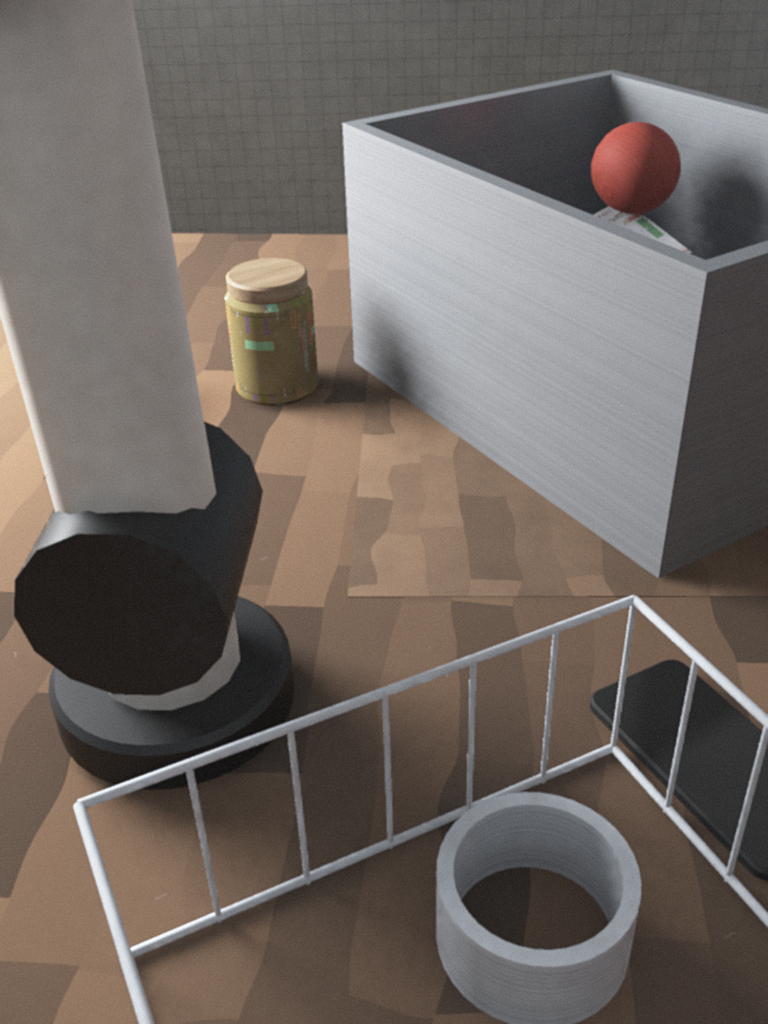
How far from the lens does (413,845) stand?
1.771 ft

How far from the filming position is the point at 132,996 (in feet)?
1.174

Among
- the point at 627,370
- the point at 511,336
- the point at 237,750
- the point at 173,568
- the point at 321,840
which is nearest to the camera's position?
the point at 237,750

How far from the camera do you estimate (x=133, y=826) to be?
555 mm

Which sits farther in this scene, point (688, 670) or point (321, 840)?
point (688, 670)

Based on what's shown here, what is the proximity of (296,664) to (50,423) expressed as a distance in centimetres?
24.3

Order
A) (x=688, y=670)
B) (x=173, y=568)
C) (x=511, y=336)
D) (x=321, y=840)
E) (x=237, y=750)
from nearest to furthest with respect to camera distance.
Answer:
(x=237, y=750) → (x=173, y=568) → (x=321, y=840) → (x=688, y=670) → (x=511, y=336)

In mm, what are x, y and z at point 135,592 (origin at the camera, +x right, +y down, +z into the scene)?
(-120, 39, 505)

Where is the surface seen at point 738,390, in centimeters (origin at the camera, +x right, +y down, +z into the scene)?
(22.4, -7.7, 65.8)

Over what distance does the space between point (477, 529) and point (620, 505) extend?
0.106 meters

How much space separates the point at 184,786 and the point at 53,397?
23.0 cm

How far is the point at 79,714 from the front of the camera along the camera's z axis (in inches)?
22.62

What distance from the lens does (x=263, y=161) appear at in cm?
310.4

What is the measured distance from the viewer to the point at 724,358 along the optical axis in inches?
24.94

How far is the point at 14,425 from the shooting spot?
2.986 feet

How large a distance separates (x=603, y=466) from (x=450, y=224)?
8.62 inches

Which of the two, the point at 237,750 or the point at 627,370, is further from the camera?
the point at 627,370

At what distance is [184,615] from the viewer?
511 mm

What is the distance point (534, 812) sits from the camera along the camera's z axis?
50.3cm

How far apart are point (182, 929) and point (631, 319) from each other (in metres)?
0.434

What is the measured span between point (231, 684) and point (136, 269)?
250 mm

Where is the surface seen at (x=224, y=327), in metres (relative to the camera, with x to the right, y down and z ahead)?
(-0.163, -0.188, 1.063)
